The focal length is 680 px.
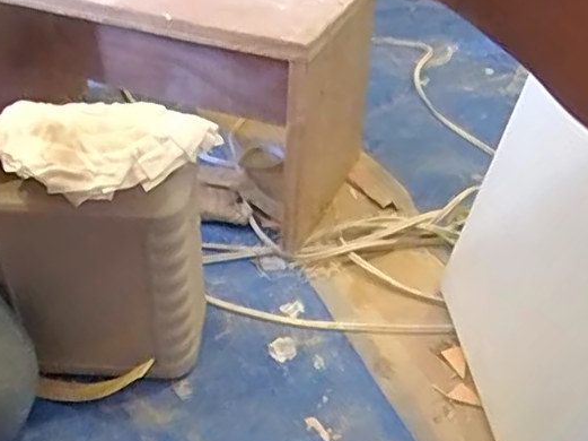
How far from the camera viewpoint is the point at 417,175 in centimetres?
90.5

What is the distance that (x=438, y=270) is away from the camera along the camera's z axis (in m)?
0.78

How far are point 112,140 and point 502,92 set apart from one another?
0.76 metres

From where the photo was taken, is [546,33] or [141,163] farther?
[141,163]

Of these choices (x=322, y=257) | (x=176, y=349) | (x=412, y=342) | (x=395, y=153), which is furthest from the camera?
(x=395, y=153)

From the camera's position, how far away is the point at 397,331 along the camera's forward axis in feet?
2.26

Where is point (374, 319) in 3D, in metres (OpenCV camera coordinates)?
(0.082, 0.101, 0.704)

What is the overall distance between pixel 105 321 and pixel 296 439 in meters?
0.19

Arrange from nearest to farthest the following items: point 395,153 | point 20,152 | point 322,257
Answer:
point 20,152 → point 322,257 → point 395,153

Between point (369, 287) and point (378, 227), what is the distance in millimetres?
88

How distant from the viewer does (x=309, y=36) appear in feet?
2.05

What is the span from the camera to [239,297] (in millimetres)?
718

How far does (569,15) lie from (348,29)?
1.767 feet

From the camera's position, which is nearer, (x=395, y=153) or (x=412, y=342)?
(x=412, y=342)

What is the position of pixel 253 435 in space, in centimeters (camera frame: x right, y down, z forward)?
(-3.5, 18.5, 59.0)

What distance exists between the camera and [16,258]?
542 millimetres

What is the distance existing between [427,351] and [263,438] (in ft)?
0.62

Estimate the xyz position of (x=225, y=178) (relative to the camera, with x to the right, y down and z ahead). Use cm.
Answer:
(-8.5, -5.2, 83.0)

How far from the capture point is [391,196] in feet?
2.80

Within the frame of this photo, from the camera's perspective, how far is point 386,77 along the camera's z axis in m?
1.09

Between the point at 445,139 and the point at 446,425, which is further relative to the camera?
the point at 445,139

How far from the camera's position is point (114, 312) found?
0.58 meters

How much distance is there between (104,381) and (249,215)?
10.52 inches
